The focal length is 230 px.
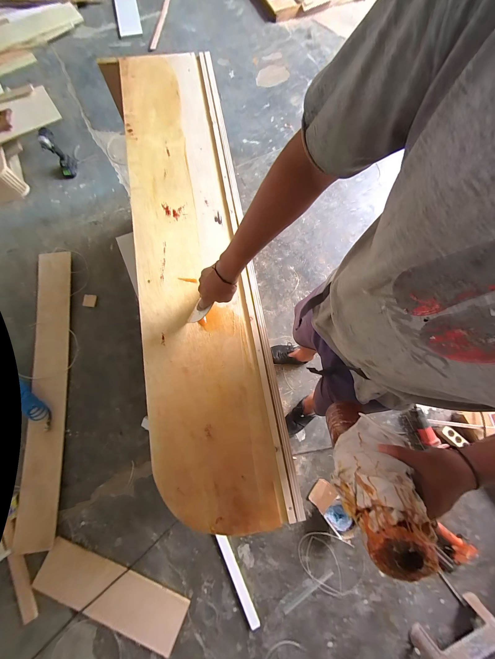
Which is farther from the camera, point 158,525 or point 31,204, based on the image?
point 31,204

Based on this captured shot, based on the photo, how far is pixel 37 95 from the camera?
1.36 metres

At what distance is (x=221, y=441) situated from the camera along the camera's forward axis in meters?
0.53

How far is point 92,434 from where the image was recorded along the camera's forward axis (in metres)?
1.17

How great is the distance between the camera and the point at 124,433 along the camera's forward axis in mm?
1164

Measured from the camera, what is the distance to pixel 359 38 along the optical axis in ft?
0.68

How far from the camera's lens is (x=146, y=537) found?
1102 millimetres

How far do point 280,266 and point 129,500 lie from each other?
149.4 cm

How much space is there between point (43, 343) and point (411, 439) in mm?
2025

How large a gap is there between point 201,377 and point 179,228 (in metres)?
0.43

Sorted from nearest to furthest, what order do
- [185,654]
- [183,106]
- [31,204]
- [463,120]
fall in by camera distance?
[463,120] < [183,106] < [185,654] < [31,204]

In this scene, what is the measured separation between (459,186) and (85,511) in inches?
66.01

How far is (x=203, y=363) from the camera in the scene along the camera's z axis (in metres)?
0.57

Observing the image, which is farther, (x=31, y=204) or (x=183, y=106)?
(x=31, y=204)

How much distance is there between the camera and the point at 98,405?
1188mm

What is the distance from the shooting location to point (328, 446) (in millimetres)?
1166

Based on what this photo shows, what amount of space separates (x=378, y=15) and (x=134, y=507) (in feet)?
5.31

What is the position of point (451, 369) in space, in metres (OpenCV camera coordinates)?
(0.208, 0.041, 0.229)

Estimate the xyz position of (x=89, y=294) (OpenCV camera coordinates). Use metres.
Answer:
(-0.943, -0.207, 1.342)

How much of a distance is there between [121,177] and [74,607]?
233.8cm

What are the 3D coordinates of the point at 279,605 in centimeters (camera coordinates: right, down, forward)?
(14.8, 126.5, 103.5)

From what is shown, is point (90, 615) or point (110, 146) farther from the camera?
point (110, 146)

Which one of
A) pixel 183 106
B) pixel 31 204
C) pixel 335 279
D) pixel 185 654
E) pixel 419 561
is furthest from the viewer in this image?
pixel 31 204
